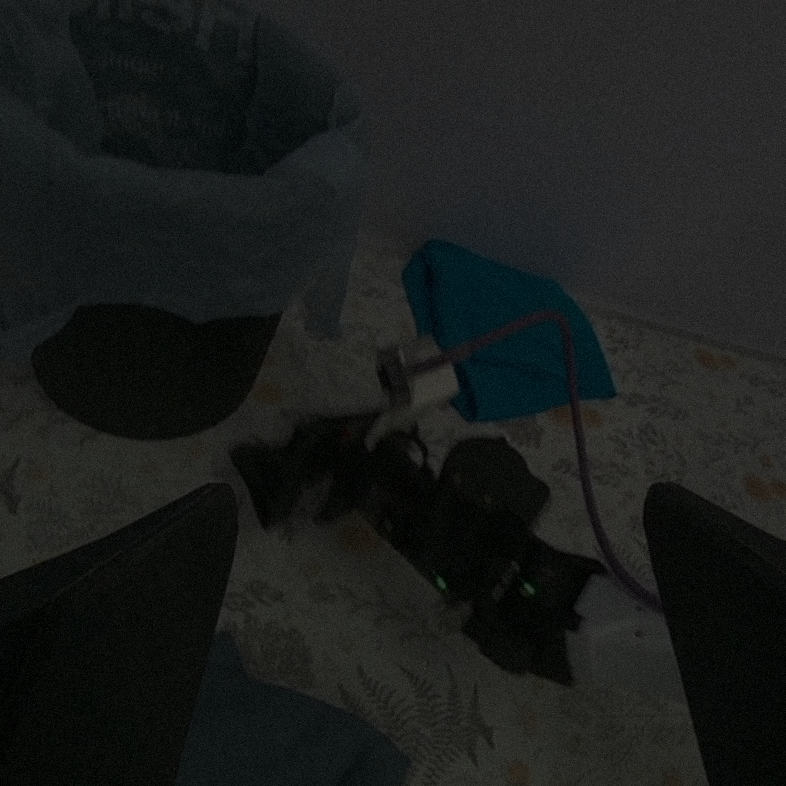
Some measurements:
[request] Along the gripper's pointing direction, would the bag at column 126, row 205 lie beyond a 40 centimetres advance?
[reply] no
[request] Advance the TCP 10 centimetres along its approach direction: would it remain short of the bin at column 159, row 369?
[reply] yes
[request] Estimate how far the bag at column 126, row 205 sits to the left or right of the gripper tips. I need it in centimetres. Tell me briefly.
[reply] Roughly 16 centimetres to the left for the bag at column 126, row 205.
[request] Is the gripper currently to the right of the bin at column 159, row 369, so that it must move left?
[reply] yes
